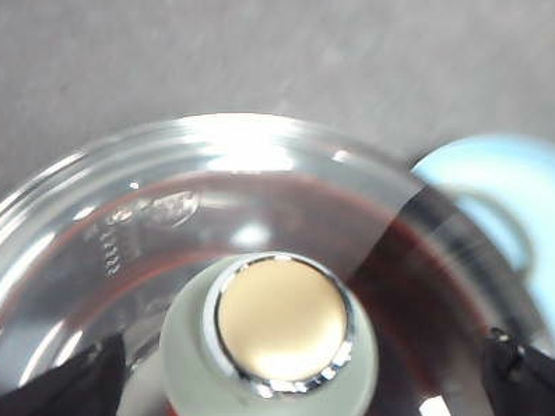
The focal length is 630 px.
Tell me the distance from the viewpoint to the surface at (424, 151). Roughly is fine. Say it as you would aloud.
Four hundred seventy-eight millimetres.
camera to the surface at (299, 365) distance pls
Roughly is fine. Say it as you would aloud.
One hundred seventy-nine millimetres.
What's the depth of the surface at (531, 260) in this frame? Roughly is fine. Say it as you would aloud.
Four hundred thirty-eight millimetres.
